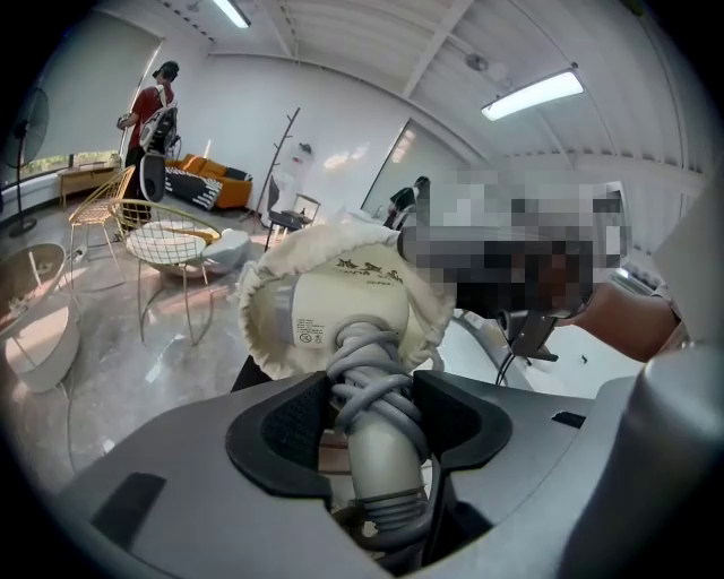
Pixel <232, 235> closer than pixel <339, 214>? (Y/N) Y
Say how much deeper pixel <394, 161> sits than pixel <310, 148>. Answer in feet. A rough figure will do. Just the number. 1
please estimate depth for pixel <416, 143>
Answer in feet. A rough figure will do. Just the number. 7
